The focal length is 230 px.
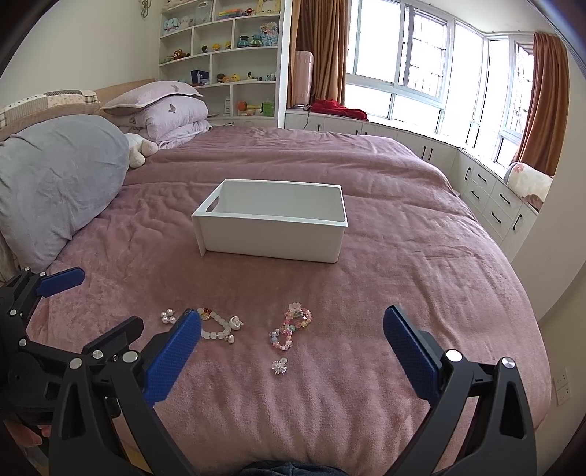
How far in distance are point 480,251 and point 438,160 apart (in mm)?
1851

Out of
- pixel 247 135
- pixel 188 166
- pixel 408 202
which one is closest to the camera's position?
pixel 408 202

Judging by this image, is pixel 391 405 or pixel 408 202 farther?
pixel 408 202

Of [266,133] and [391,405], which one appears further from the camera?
[266,133]

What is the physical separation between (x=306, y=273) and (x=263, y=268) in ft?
0.267

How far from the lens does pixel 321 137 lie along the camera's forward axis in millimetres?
1288

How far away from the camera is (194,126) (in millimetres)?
1296

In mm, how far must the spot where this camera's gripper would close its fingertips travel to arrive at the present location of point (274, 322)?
226

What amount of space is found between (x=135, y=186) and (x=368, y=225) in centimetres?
86.8

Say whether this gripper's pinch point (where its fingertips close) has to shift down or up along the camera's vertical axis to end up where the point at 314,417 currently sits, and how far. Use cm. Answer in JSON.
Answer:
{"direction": "down", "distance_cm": 17.1}

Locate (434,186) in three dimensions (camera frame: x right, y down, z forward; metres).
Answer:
(0.582, -0.236, 0.776)

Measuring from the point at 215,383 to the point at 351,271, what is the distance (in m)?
0.312

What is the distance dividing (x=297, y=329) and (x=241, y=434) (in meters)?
0.182

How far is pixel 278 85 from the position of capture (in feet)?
4.500

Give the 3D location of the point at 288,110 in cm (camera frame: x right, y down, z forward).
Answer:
(-4.5, -124.5, 183.0)

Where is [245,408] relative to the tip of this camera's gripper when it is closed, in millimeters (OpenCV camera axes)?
(-57, 160, 82)

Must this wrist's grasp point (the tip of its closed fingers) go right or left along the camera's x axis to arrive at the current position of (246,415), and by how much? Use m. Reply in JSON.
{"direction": "left", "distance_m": 0.055}

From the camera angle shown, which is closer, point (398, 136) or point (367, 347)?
point (367, 347)

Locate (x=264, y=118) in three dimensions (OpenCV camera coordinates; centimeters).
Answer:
(-21.6, -97.5, 154.2)

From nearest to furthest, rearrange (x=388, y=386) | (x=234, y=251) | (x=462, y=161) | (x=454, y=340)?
(x=388, y=386) < (x=454, y=340) < (x=234, y=251) < (x=462, y=161)

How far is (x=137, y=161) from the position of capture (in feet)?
2.772

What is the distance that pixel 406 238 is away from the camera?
51.9 cm

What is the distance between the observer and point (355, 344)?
30.7 centimetres

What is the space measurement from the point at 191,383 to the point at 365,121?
2.158 meters

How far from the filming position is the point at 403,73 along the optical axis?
181.2cm

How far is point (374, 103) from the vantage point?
210.1 cm

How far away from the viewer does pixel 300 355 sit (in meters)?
0.291
